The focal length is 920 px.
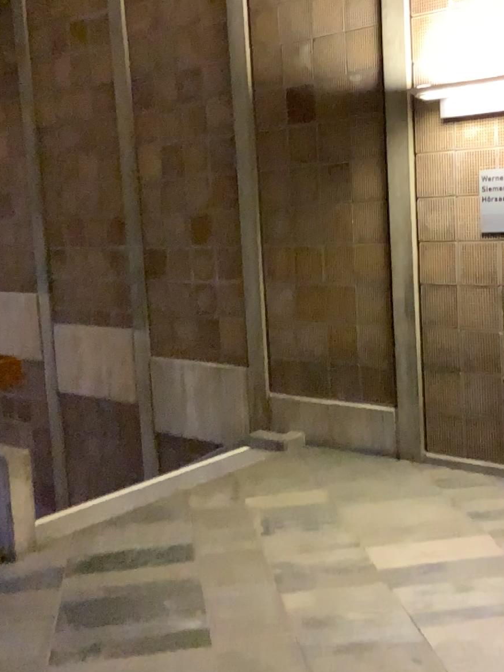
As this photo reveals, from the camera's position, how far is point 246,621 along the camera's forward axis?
140 inches

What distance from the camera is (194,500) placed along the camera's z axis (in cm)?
499

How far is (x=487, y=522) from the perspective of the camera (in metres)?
4.43

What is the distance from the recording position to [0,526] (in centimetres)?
438

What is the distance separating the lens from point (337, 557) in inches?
163

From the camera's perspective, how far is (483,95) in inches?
192

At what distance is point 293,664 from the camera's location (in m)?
3.22

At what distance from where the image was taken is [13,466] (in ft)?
14.4

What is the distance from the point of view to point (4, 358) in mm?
4501
